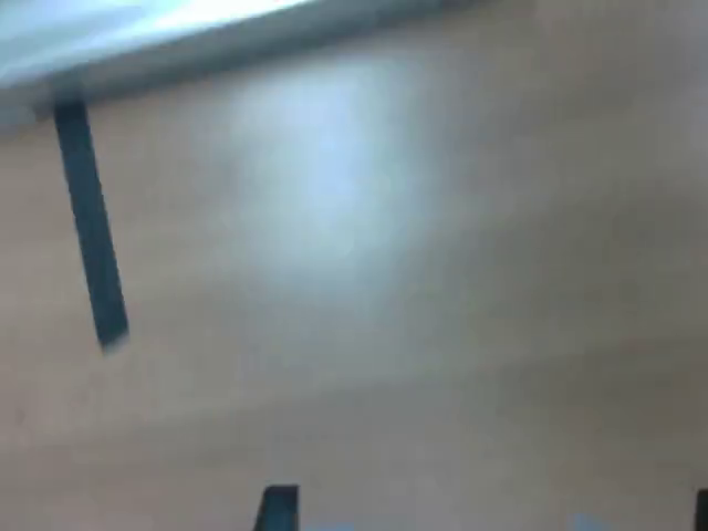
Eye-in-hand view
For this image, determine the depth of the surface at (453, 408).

421 mm

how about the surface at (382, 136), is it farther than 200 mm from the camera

yep

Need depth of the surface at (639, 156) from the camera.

399 mm

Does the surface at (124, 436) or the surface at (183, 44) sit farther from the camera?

the surface at (124, 436)

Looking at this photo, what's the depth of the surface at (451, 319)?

419 mm

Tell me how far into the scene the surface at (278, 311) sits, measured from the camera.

438 mm

